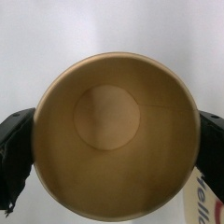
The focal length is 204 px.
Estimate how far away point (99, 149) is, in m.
0.16
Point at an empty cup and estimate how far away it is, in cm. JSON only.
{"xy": [113, 140], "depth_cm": 16.3}
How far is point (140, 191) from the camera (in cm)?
9.3
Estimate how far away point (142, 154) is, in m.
0.12
